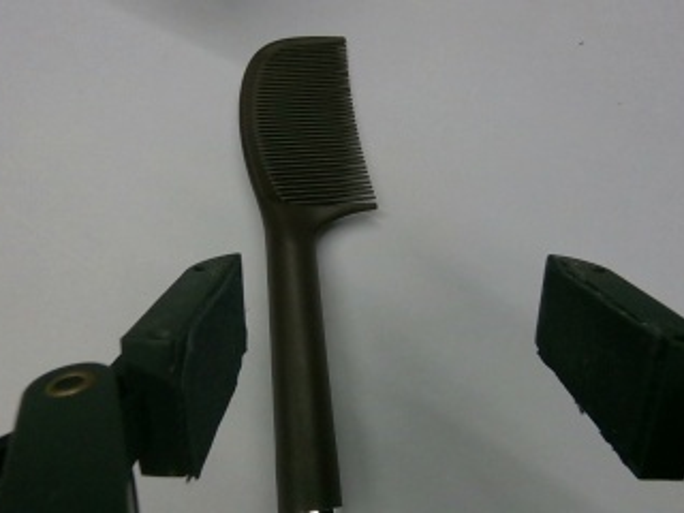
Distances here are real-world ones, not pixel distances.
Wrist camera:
> Judging from the image, how far is point <582, 28> from point <308, 484>?
Roughly 24.9 centimeters.
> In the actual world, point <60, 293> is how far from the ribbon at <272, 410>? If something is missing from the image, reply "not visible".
not visible
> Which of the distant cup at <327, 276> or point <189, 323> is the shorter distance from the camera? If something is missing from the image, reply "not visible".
not visible
> How far off is point <103, 157> from whoever took this picture?
It's about 21.0 centimeters away.
> So how far away from us is the comb at <302, 214> in this picture? If something is missing from the image, reply "not visible".
The depth is 18.5 centimeters.
